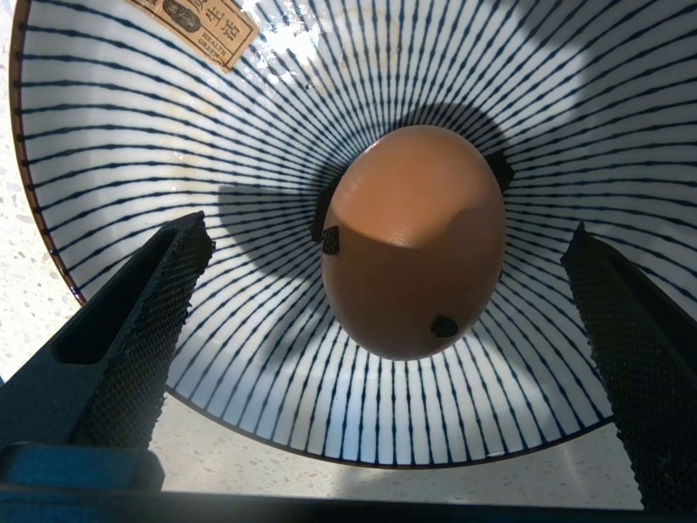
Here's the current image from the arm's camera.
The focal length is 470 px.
the blue-striped dish at column 165, row 110 minus the spotted brown egg at column 413, row 240 depth - 2.4 centimetres
pixel column 5, row 175 depth (from camera) - 14.5 centimetres
farther of pixel column 430, row 43 and pixel column 56, row 489 - Pixel column 430, row 43
